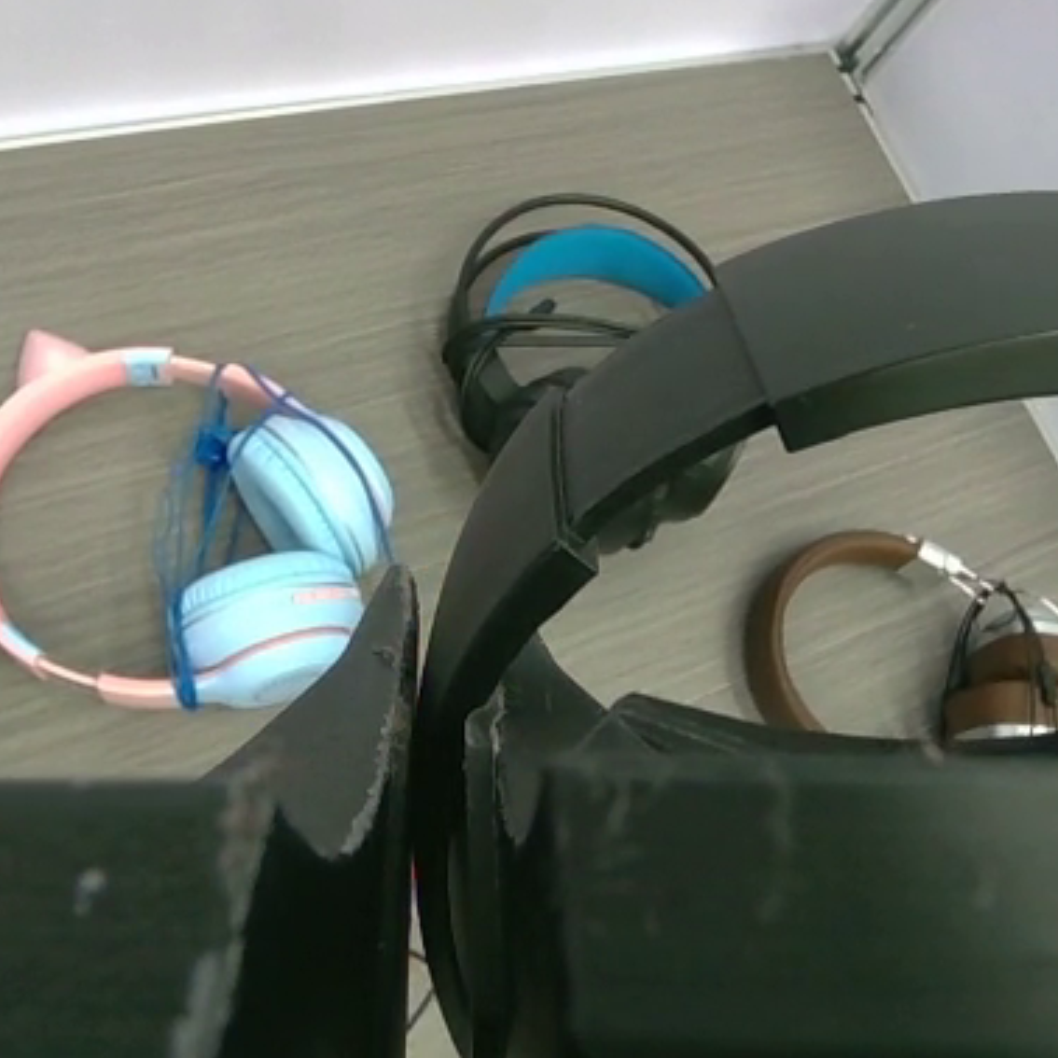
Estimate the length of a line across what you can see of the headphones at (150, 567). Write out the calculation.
Physical size ≈ 17.5 cm
Endpoints: (107, 701), (217, 366)
Apparent size = √((217 - 107)² + (701 - 366)²) = 353 px
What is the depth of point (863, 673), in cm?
64.8
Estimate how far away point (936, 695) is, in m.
0.66
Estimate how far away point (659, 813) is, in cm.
3.6
